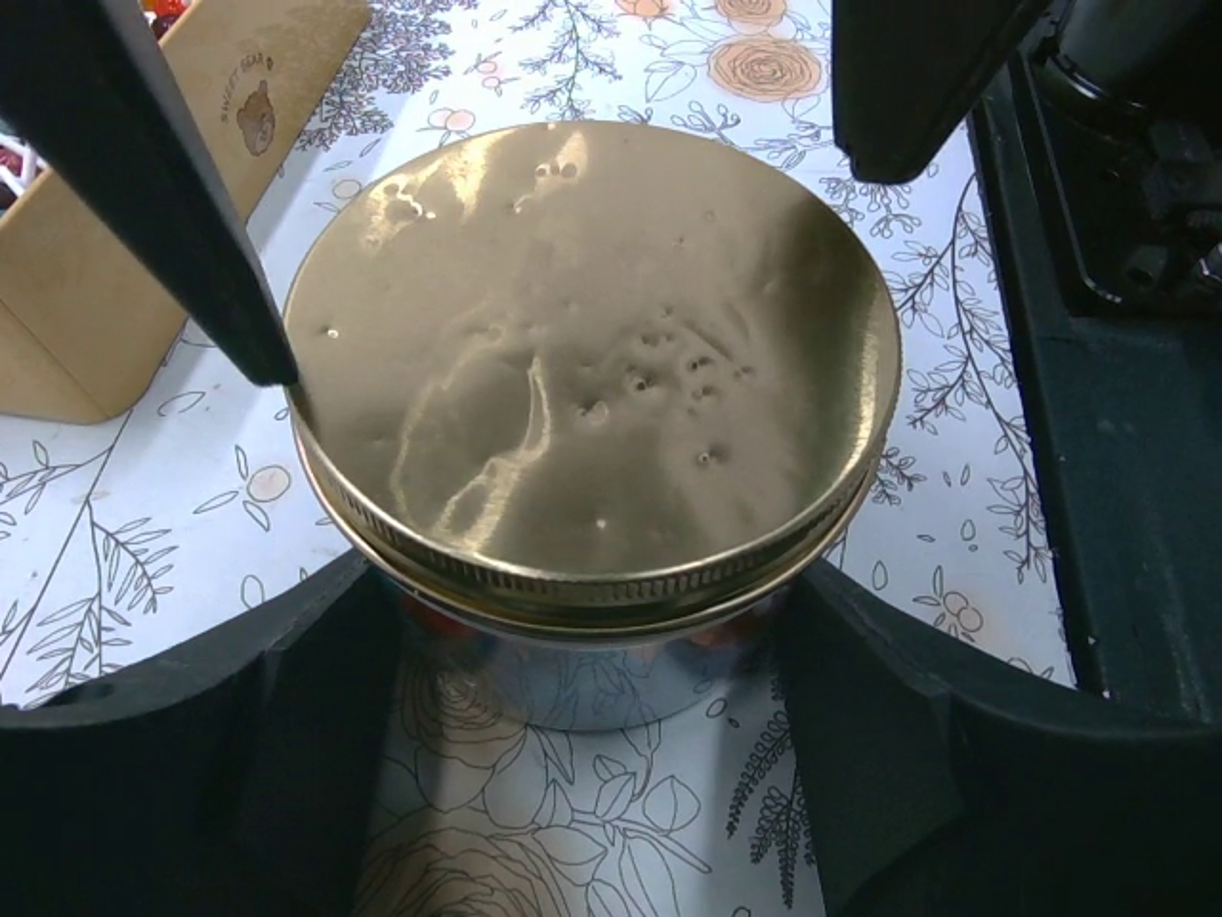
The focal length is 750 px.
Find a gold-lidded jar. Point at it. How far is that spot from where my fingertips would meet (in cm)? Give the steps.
Where the fingertips would meet: at (589, 556), depth ≈ 14.9 cm
Gold-lidded jar: at (596, 348), depth ≈ 9.5 cm
Forward = object depth - fingertip depth = 9.5 - 14.9 = -5.4 cm
Right of the fingertips ≈ 0.1 cm
Down from the fingertips ≈ -3.3 cm
Total distance = √(forward² + right² + down²) = √((-5.4)² + 0.1² + (-3.3)²) = 6.3 cm
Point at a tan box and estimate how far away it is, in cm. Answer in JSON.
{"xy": [90, 325], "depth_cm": 15.8}
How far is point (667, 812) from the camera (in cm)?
13.0
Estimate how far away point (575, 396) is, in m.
0.092
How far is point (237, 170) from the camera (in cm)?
20.0
